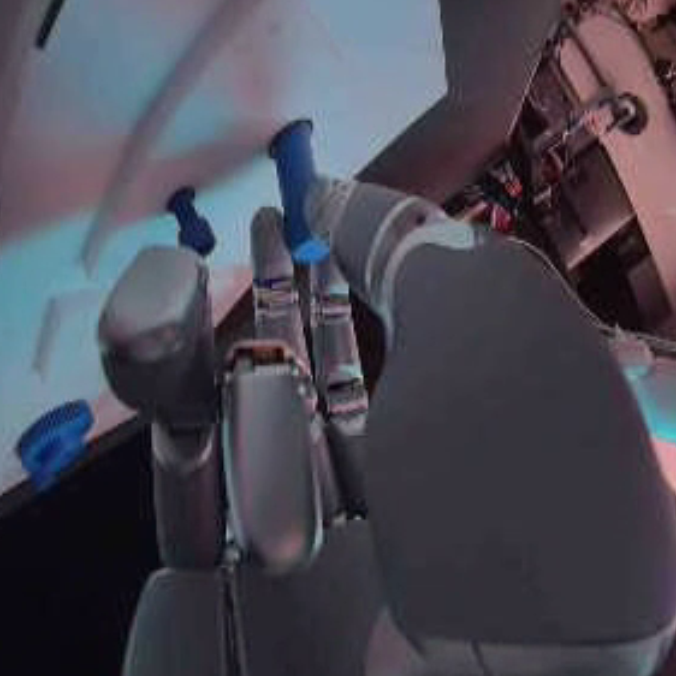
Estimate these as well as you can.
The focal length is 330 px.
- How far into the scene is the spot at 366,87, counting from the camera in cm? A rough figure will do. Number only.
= 14
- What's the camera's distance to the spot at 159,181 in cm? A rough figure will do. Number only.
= 10
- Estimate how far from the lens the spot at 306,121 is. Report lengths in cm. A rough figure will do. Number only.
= 13
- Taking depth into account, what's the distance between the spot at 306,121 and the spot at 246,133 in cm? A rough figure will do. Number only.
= 3
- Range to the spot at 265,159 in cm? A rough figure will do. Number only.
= 14
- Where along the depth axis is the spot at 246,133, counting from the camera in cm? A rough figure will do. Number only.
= 11
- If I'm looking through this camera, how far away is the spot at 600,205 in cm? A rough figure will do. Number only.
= 101
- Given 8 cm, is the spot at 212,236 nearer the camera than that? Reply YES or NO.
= NO
